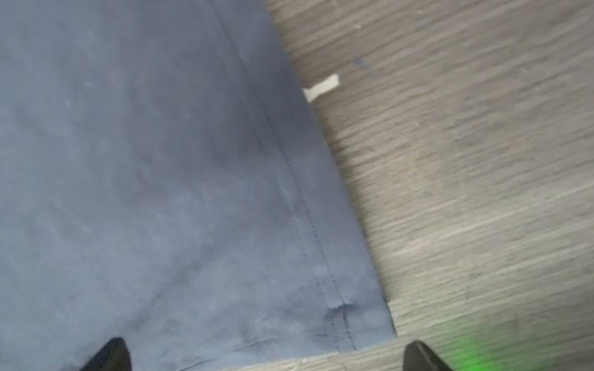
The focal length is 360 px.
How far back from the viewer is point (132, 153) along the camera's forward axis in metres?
0.141

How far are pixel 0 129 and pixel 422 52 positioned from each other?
16.9 cm

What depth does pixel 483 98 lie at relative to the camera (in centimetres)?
12.9

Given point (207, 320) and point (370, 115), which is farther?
point (207, 320)

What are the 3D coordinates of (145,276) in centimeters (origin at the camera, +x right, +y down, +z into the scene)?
(-7.0, 3.8, 16.2)

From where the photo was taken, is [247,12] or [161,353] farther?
[161,353]

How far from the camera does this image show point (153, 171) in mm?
144

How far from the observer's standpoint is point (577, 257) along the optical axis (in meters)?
0.149

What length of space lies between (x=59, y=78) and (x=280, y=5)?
9.0 centimetres

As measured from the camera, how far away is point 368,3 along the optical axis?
119 millimetres

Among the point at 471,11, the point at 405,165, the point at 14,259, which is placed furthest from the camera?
the point at 14,259

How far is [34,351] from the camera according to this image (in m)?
0.183

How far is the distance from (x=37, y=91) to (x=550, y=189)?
0.201 meters

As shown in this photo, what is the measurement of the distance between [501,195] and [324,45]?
85mm

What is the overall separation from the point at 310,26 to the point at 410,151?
0.187 ft

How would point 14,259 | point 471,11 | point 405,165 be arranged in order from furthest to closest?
point 14,259 → point 405,165 → point 471,11

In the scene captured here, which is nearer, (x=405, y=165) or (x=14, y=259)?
(x=405, y=165)

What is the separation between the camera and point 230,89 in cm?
13.1

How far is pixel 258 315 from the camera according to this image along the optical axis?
16.6 centimetres

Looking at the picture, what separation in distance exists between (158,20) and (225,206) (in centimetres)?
7.2

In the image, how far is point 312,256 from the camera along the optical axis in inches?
6.04

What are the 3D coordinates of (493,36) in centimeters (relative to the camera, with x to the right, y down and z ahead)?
(6.6, -4.8, 12.2)

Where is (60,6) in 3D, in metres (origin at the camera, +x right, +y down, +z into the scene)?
(-0.088, -0.062, 0.121)
